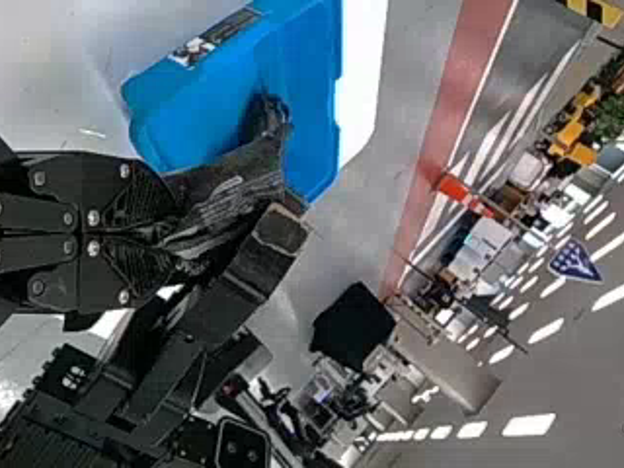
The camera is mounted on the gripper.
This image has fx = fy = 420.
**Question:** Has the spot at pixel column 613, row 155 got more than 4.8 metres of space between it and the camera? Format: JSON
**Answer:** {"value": true}

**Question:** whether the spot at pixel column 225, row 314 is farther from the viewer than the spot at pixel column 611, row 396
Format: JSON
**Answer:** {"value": false}

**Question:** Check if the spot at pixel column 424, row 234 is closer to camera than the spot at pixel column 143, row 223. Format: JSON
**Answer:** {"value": false}

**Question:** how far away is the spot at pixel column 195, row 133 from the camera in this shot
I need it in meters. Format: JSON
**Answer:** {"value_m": 0.47}

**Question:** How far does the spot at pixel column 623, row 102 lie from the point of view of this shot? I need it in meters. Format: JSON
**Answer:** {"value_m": 8.70}

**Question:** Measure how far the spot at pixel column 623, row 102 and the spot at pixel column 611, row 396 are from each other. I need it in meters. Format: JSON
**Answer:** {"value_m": 7.48}

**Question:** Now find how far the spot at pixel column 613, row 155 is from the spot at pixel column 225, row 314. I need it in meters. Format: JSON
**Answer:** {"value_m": 10.91}

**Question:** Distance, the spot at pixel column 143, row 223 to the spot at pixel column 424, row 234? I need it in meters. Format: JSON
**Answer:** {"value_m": 6.35}

